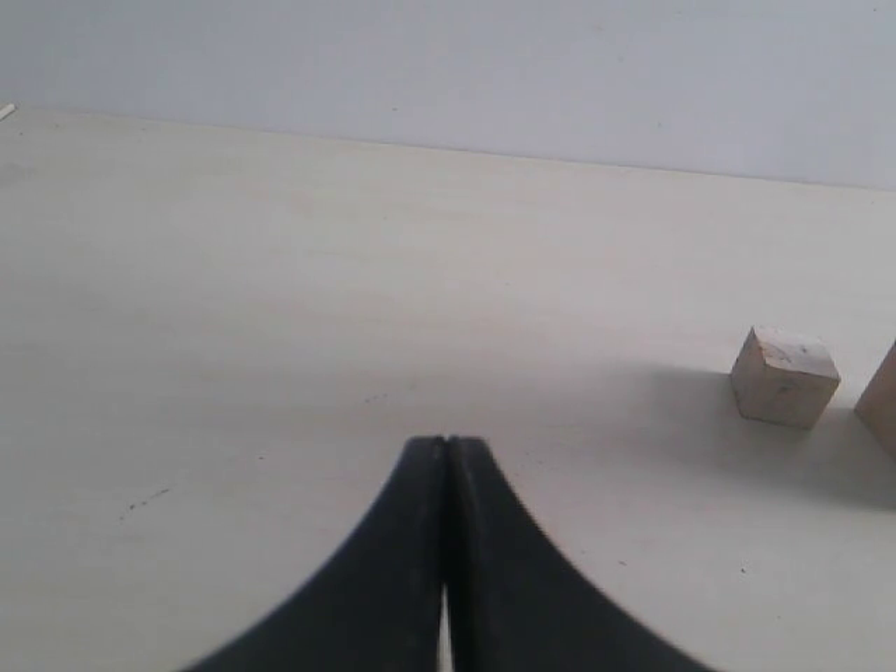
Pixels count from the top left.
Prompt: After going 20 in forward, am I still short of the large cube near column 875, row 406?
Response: nope

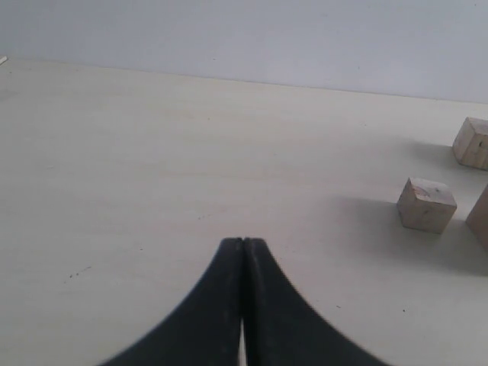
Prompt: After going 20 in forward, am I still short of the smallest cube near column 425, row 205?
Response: nope

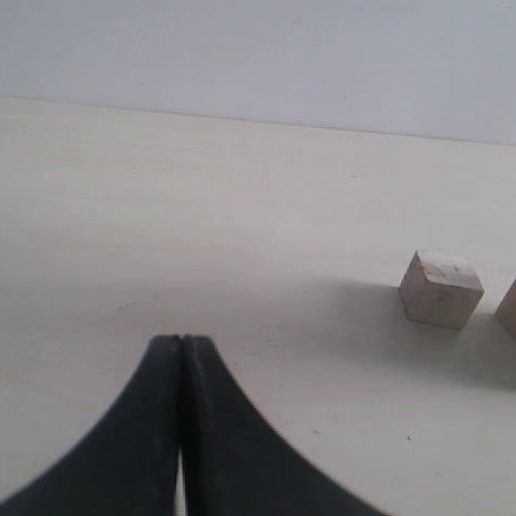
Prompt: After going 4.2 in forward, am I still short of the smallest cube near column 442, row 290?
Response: yep

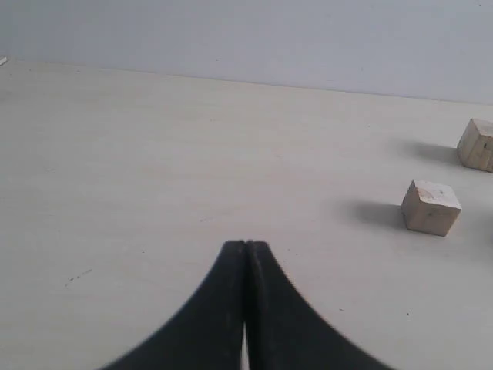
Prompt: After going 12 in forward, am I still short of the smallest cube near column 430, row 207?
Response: nope

